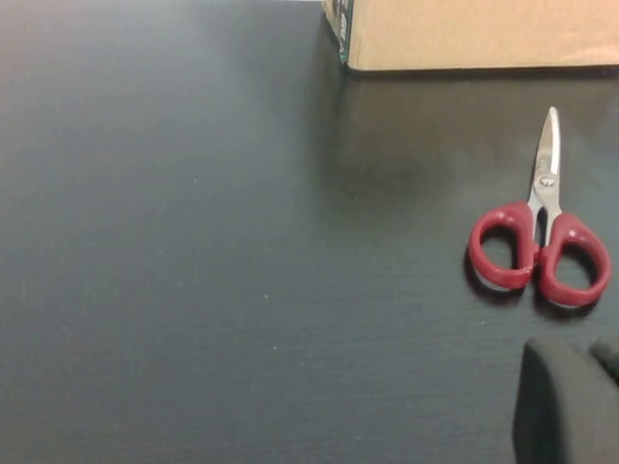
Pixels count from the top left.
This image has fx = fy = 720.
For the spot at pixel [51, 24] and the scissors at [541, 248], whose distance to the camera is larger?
the spot at pixel [51, 24]
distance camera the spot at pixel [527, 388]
about 4.1in
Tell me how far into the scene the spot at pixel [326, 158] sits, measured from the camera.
about 15.6in
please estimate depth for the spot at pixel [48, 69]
about 17.4in
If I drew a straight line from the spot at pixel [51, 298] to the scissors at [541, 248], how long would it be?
about 8.8in
